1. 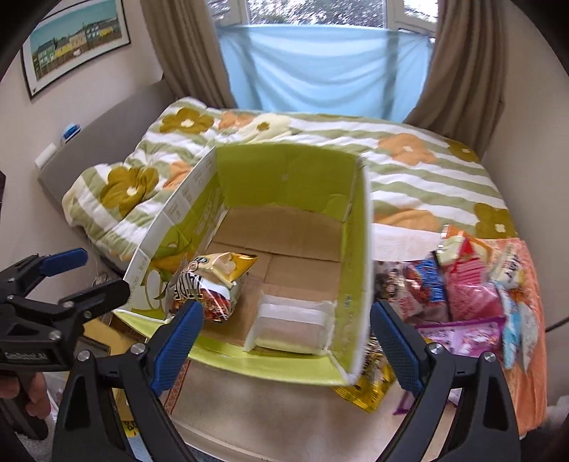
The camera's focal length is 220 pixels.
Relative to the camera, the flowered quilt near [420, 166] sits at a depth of 717 millimetres.
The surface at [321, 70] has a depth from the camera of 1027 millimetres.
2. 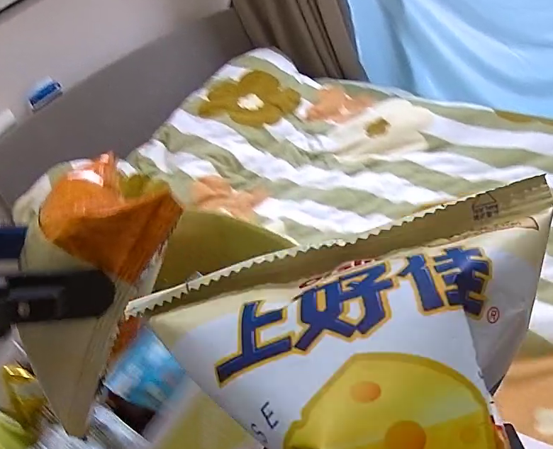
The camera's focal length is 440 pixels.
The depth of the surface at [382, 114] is 1103 millimetres.
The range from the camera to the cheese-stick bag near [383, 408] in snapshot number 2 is 74 millimetres.
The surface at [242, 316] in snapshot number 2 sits 97 millimetres from the camera.
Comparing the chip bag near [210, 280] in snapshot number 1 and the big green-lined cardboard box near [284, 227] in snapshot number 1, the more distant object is the big green-lined cardboard box.
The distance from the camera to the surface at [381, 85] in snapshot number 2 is 1581 millimetres.
